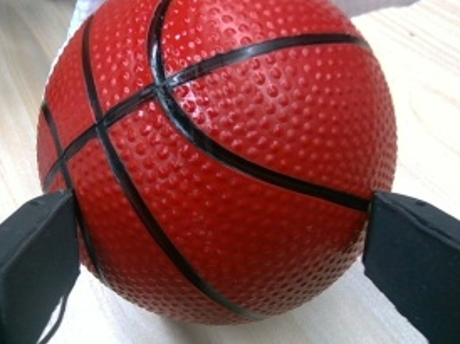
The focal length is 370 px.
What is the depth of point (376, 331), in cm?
15.8
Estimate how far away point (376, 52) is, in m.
0.25
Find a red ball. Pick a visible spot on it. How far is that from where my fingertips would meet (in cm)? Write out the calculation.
Where the fingertips would meet: at (216, 205), depth ≈ 11.2 cm
Red ball: at (215, 130), depth ≈ 7.5 cm
Forward = object depth - fingertip depth = 7.5 - 11.2 = -3.7 cm
Right of the fingertips ≈ -0.3 cm
Down from the fingertips ≈ -1.8 cm
Straight-line distance = sqrt(forward^2 + right^2 + down^2) = sqrt((-3.7)^2 + (-0.3)^2 + (-1.8)^2) = 4.1 cm
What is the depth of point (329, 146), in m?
0.08
